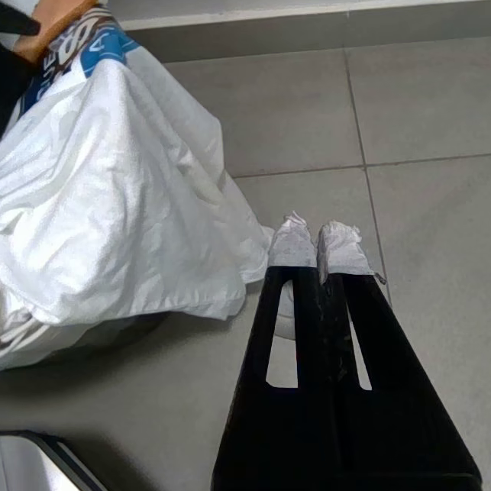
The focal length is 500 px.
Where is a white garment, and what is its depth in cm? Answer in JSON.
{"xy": [105, 231], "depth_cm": 35.6}
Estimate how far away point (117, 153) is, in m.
0.343
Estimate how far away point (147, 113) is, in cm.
36.1
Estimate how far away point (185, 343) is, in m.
0.696
